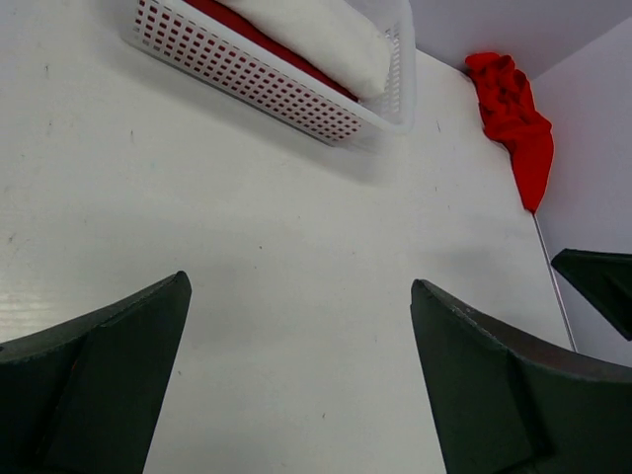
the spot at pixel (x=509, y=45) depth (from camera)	75.4 centimeters
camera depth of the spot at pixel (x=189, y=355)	33.0 centimeters
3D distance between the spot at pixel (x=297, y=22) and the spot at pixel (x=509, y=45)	55.2 centimeters
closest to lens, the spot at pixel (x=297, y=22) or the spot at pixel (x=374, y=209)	The spot at pixel (x=297, y=22)
